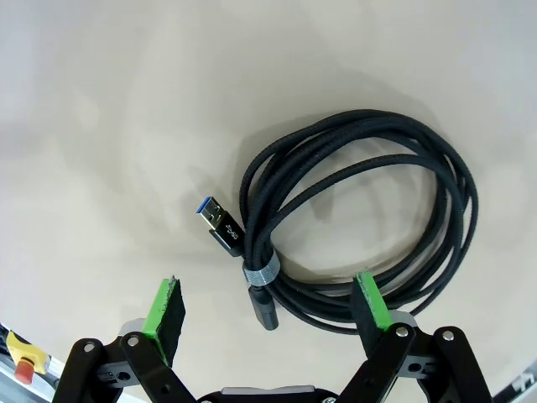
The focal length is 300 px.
(1) From the camera, how far is the bench at pixel (101, 126), in millimeters? Roughly is fine. Leave out the unit.
Solution: 137
(2) What does the blue-tipped USB plug at pixel (216, 220) measure across, in millimeters? Roughly is fine. Leave out the unit.
Solution: 13
